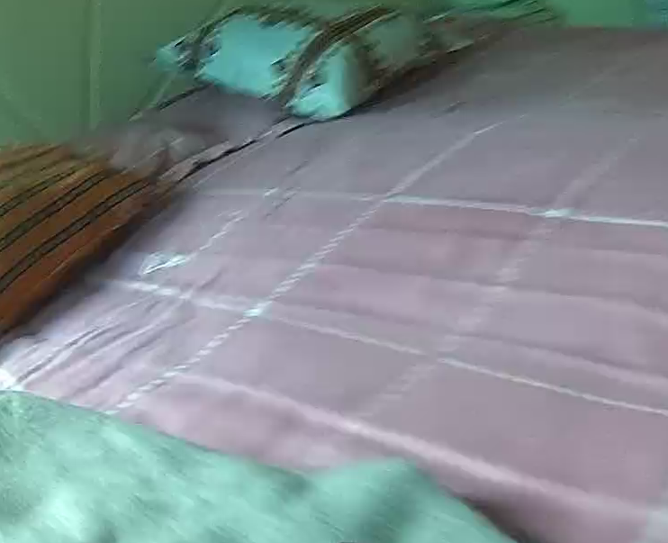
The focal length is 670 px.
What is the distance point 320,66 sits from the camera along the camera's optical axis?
91.3 centimetres

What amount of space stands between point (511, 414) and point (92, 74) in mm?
1090

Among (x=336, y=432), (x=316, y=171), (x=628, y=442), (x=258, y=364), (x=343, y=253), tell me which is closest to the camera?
(x=628, y=442)

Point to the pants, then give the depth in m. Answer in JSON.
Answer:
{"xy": [117, 502], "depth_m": 0.285}

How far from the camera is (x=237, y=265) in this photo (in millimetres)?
528

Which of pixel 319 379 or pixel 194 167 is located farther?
pixel 194 167

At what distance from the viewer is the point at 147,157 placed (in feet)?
2.552

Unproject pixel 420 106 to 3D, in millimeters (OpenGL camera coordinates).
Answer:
(99, 202, -799)

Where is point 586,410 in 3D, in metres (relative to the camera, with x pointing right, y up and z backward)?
(0.107, -0.057, -0.266)

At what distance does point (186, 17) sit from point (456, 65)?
58.7 cm

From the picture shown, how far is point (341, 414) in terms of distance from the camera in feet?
1.044

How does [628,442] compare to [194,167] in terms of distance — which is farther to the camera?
[194,167]

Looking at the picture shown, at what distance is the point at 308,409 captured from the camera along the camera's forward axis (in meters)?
0.331

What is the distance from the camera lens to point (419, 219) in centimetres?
49.1

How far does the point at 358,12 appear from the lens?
0.987 meters

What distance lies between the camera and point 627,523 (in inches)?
8.13

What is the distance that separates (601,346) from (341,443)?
131 mm

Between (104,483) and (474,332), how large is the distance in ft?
0.663
